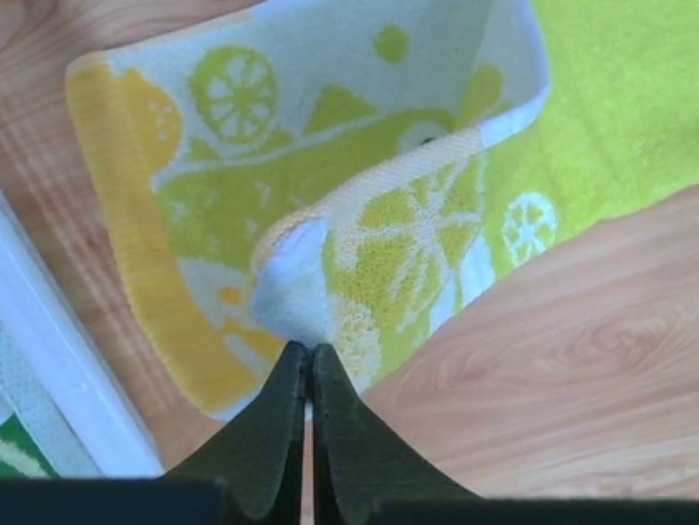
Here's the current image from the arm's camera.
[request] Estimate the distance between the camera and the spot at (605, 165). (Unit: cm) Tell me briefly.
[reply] The spot at (605, 165) sits about 28.1 cm away.
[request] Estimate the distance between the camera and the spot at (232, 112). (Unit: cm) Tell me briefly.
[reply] The spot at (232, 112) sits about 26.2 cm away.
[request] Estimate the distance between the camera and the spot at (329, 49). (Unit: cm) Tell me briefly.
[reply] The spot at (329, 49) sits about 25.9 cm away.
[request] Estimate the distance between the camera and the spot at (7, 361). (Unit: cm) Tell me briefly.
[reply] The spot at (7, 361) sits about 24.2 cm away.
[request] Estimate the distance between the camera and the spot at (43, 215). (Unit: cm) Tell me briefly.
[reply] The spot at (43, 215) sits about 26.8 cm away.
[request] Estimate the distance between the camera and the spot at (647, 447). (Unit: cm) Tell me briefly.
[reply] The spot at (647, 447) sits about 34.9 cm away.
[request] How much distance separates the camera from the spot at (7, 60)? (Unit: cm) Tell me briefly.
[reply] About 24.5 cm.
